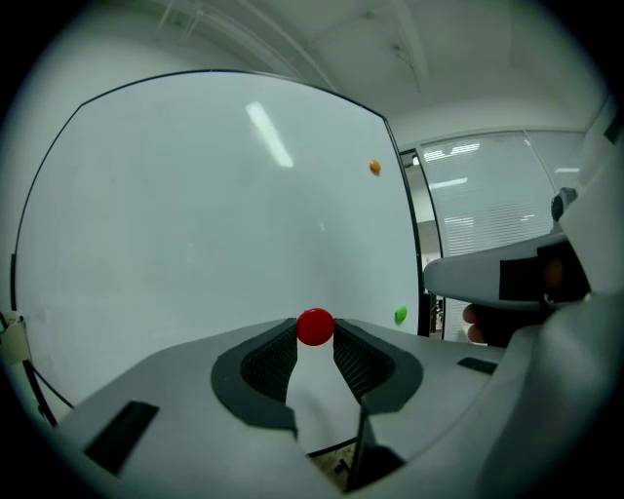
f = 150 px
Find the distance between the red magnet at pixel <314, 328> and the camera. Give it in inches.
3.7 in
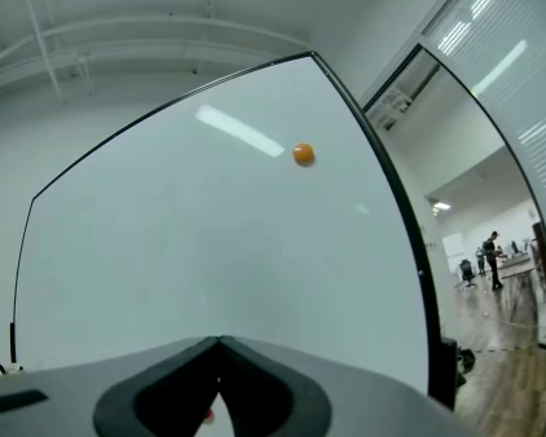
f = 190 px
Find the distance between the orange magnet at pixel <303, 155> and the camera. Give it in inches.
11.2 in
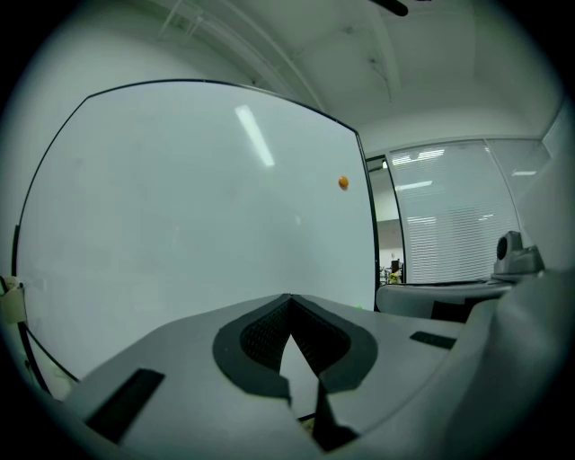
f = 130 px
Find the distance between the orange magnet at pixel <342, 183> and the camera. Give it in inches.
12.3 in
